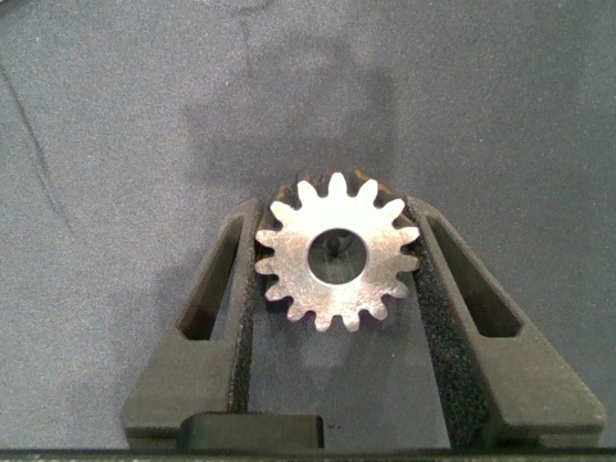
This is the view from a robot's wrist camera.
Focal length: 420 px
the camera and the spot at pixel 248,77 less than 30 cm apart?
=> Yep.
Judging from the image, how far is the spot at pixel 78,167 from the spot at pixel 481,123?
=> Close to 11.9 cm.
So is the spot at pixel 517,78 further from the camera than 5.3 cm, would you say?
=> Yep.
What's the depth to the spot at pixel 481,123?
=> Somewhere near 12.1 cm.
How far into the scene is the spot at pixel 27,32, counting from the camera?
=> 11.2 cm from the camera.
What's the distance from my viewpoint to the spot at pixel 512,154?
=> The camera is 12.4 cm from the spot at pixel 512,154.
